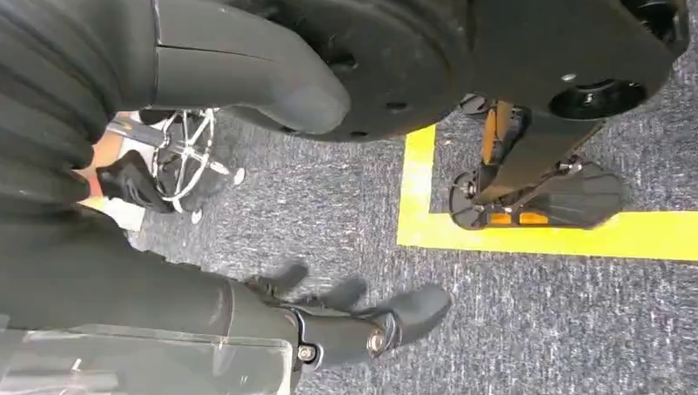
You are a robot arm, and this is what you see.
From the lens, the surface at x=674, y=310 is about 46.1 cm away.
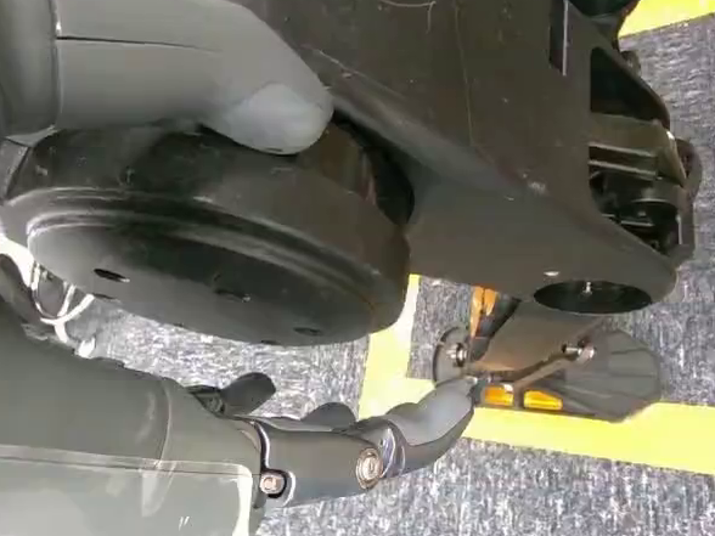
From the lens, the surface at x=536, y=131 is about 16.5 cm away.
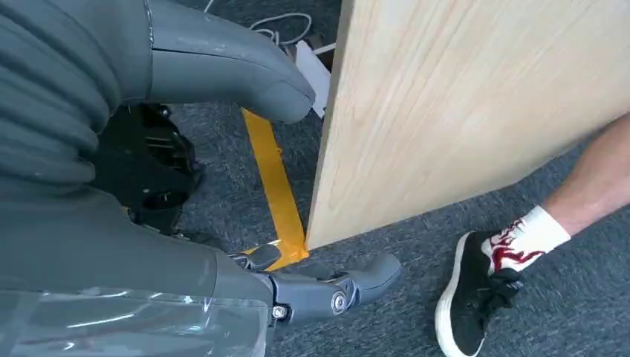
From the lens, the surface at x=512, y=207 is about 83.3 cm away.
